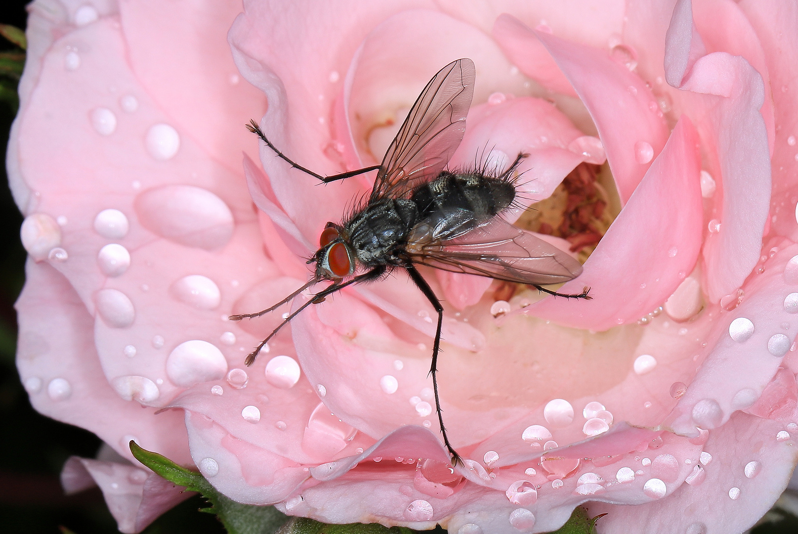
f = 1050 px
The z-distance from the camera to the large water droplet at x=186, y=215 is 1.9 in.
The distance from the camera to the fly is 2.2 in.
